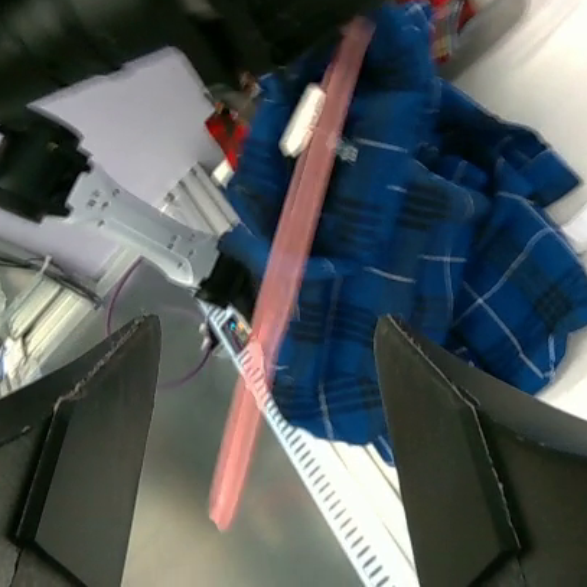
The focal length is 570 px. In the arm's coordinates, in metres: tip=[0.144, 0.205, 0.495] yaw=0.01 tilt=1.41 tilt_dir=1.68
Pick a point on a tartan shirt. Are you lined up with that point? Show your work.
Tartan shirt: at (437, 237)
Where the gripper would land if it went straight down: (565, 485)
Error right in the picture ≈ -0.036 m
Error up in the picture ≈ 0.196 m
Picture right, in the arm's axes = (cos(yaw), sin(yaw)) = (cos(0.01), sin(0.01)) = (1.000, 0.010)
Picture up, in the arm's axes = (-sin(yaw), cos(yaw)) = (-0.010, 1.000)
Move = error right × picture right + error up × picture up = -0.036 × (1.000, 0.010) + 0.196 × (-0.010, 1.000) = (-0.038, 0.196) m
Target = tip + move = (0.144, 0.205) + (-0.038, 0.196) = (0.106, 0.401) m
Length of the move = √((-0.038)² + 0.196²) = 0.200 m
Lined up (within 0.02 m)? 0.200 ≥ 0.02, so no
